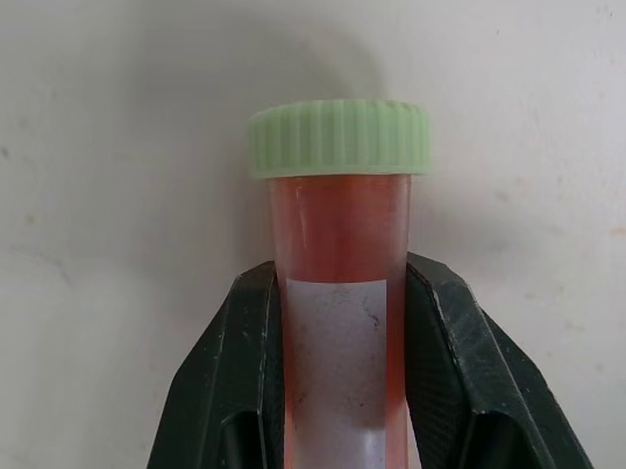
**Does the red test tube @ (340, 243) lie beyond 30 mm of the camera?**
Yep.

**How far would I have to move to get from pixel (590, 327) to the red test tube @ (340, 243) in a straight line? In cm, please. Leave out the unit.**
7.6

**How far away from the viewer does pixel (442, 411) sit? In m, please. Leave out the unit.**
0.068

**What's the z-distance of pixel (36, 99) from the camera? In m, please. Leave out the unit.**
0.102

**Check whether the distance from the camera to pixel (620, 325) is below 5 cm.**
Nope.

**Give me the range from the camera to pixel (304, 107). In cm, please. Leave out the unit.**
7.3

